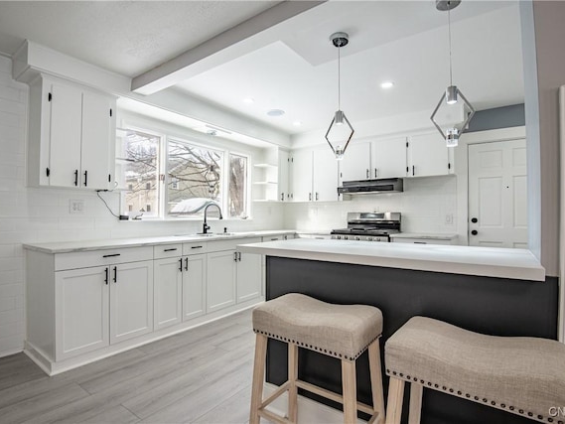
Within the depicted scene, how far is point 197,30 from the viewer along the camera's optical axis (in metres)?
2.27

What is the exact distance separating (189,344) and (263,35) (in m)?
2.62

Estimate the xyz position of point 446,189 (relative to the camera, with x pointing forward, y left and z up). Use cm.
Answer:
(439, -221, 31)

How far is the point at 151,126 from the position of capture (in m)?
3.70

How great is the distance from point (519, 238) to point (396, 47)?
2.93 m

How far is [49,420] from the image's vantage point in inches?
69.9

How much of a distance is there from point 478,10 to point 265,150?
370 cm

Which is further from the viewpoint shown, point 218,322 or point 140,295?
point 218,322

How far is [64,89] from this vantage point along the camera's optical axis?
2.64m

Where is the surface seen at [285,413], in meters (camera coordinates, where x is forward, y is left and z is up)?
(1.88, -0.01, -1.19)

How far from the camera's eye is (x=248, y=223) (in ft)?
16.6

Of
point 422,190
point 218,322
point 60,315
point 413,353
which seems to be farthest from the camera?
point 422,190

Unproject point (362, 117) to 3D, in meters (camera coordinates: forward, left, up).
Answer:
(4.54, -1.13, 1.33)

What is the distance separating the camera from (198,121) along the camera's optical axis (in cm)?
380

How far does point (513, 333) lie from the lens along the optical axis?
1.37 m

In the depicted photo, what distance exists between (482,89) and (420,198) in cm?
157

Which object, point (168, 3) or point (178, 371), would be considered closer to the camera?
point (168, 3)

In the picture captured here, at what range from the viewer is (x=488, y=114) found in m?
4.14

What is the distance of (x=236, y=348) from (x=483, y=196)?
354 cm

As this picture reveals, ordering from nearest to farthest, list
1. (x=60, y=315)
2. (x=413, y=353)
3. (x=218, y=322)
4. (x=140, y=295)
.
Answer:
(x=413, y=353), (x=60, y=315), (x=140, y=295), (x=218, y=322)

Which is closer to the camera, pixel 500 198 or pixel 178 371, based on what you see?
pixel 178 371

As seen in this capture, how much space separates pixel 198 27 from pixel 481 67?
2.49m

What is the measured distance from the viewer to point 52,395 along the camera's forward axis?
2.02 metres
